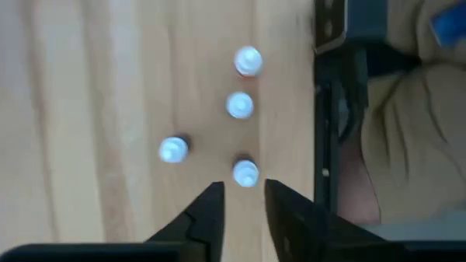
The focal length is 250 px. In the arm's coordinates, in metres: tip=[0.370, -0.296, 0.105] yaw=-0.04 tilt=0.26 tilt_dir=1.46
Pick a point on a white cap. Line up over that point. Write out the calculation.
White cap: pixel (245, 171)
Going straight down, the gripper lands at: (229, 155)
Error right in the image ≈ 0.009 m
Error up in the image ≈ -0.006 m
Image right, in the arm's axes = (cos(yaw), sin(yaw)) = (cos(-0.04), sin(-0.04)) = (0.999, -0.040)
Image up, in the arm's axes = (-sin(yaw), cos(yaw)) = (0.040, 0.999)
Move = error right · image right + error up · image up = 0.009 · (0.999, -0.040) + (-0.006) · (0.040, 0.999) = (0.009, -0.006) m
Goal = tip + move = (0.370, -0.296) + (0.009, -0.006) = (0.379, -0.302) m
Distance to move = √(0.009² + (-0.006)²) = 0.011 m
Already lined up (within 0.02 m)? 0.011 < 0.02, so yes
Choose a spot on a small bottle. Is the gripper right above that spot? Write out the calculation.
Small bottle: pixel (247, 57)
Going straight down, the gripper lands at: (229, 155)
Error right in the image ≈ 0.009 m
Error up in the image ≈ 0.069 m
Image right, in the arm's axes = (cos(yaw), sin(yaw)) = (cos(-0.04), sin(-0.04)) = (0.999, -0.040)
Image up, in the arm's axes = (-sin(yaw), cos(yaw)) = (0.040, 0.999)
Move = error right · image right + error up · image up = 0.009 · (0.999, -0.040) + 0.069 · (0.040, 0.999) = (0.012, 0.069) m
Goal = tip + move = (0.370, -0.296) + (0.012, 0.069) = (0.382, -0.227) m
Distance to move = √(0.012² + 0.069²) = 0.070 m
Lined up (within 0.02 m)? 0.070 ≥ 0.02, so no
